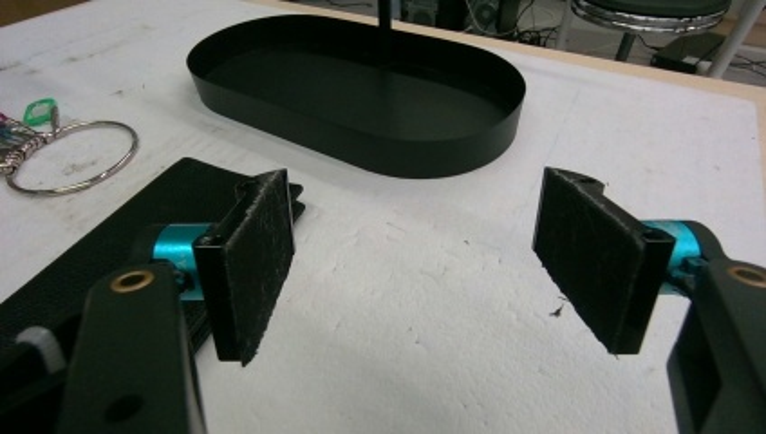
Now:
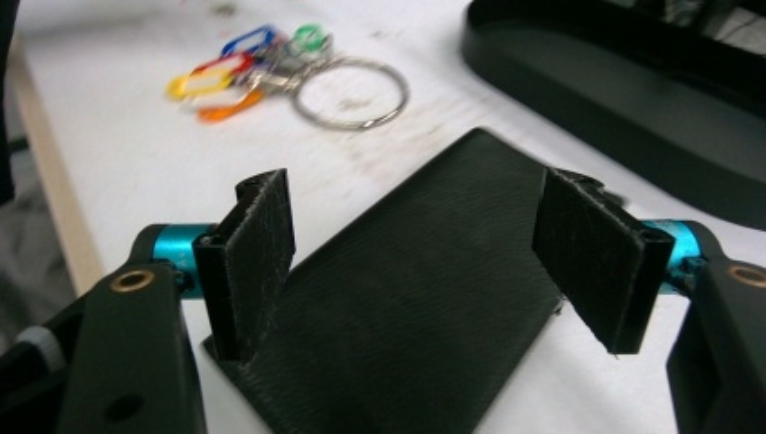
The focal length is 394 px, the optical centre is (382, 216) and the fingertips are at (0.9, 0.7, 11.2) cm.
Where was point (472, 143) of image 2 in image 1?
[177, 172]
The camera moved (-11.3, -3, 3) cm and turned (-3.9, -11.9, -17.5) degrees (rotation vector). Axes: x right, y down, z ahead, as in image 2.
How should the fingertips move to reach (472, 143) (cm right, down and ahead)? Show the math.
In image 1: (177, 172)
Lens distortion: small
Corrected for the turn = (177, 172) rotated by (3.9, 11.9, 17.5) degrees = (293, 105)
Disparity in x = 293 - 472 = -179 px
Pixels from centre = 293 - 382 = -89 px
Depth = (focal length * move right - pixels from centre * move ahead) / disparity = (394 * (-11.3) - (-89) * 3) / (-179) = (-4452.2 - (-267)) / (-179) = -4185.2 / (-179) = 23.4 cm
Right of the camera = (x - centre x) * depth / focal length = (472 - 382) * 23.4 / 394 = 5.3 cm
Down from the camera = (y - centre y) * depth / focal length = (143 - 216) * 23.4 / 394 = -4.3 cm
From the fingertips = (right, down, depth) - fingertips = (5.3, -4.3, 23.4) - (0.9, 0.7, 11.2) = (4.4, -5.0, 12.2) cm
Between the fingers? no
